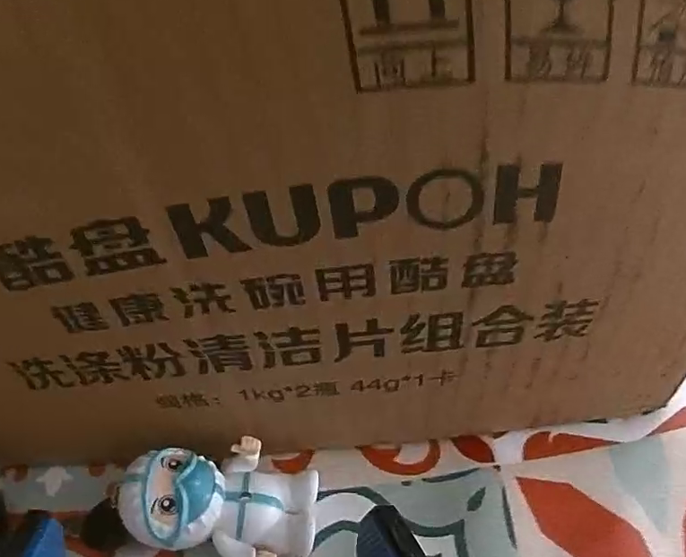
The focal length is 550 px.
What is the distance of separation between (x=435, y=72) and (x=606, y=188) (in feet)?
0.126

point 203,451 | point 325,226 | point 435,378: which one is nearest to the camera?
point 325,226

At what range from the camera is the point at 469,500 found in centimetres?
13.9

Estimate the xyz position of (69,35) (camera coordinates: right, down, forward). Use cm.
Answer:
(-3.4, -3.4, 6.2)

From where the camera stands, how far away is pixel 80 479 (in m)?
0.152

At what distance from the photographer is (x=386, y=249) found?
97 mm

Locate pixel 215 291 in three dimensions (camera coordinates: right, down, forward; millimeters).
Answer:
(-24, 2, 101)

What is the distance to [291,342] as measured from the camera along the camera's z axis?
0.114 meters

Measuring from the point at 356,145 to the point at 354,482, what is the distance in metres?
0.100

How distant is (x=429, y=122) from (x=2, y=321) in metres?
0.093

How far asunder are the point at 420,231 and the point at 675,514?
0.116 metres

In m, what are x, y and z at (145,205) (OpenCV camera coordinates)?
(-0.031, -0.012, 0.085)

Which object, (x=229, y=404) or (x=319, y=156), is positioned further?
(x=229, y=404)

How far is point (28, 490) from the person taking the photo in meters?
0.150

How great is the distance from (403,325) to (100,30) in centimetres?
7.8

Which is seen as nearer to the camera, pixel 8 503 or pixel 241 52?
pixel 241 52

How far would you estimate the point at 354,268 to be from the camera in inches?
3.93

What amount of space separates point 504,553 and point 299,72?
12.2cm

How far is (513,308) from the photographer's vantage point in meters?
0.111

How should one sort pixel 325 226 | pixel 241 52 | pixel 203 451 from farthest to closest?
pixel 203 451 → pixel 325 226 → pixel 241 52

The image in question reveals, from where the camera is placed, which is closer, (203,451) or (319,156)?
(319,156)

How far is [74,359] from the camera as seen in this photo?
113 millimetres

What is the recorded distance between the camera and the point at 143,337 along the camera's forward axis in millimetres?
109
